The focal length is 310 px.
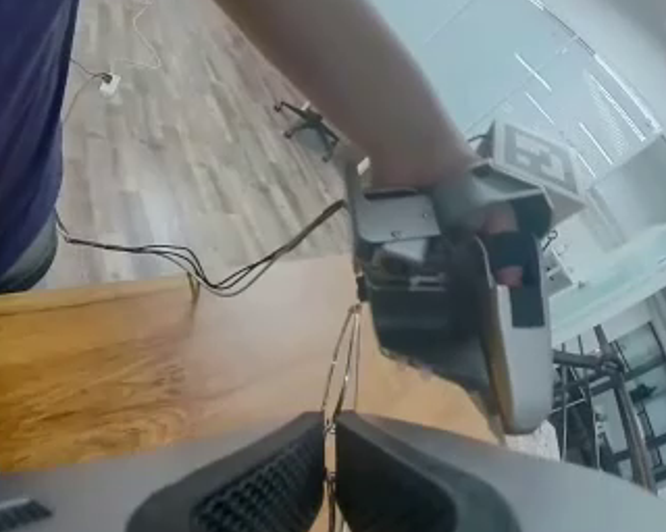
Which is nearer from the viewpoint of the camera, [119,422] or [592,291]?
[119,422]

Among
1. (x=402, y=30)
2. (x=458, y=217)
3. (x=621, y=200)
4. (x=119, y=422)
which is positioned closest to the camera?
(x=458, y=217)

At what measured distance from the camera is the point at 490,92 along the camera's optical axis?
102.98 inches

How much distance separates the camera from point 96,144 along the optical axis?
1.22 metres

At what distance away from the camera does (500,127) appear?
18.4 centimetres

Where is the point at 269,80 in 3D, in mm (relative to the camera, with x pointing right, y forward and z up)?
(-637, 2852, 1874)

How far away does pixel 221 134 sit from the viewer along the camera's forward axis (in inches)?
74.49

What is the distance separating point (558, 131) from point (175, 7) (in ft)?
12.90

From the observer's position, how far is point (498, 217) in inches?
6.46

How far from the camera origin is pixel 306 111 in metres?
2.62

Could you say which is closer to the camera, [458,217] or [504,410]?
[504,410]

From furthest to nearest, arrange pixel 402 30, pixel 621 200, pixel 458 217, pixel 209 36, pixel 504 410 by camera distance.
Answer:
pixel 621 200, pixel 402 30, pixel 209 36, pixel 458 217, pixel 504 410

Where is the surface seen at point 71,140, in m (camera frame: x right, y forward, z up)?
(-1.197, 1.135, 0.573)

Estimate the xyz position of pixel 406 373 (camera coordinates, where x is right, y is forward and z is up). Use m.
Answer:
(0.126, 0.515, -0.183)

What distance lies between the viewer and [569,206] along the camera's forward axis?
16.3 centimetres

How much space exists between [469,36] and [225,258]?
10.489 ft

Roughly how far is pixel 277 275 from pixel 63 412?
1.000 ft

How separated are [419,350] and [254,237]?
1507mm

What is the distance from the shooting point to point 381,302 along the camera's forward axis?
205 mm

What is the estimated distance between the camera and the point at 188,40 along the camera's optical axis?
2.29m

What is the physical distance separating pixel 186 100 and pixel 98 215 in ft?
3.82

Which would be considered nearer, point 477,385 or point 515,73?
point 477,385

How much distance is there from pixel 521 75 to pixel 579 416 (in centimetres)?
603.1
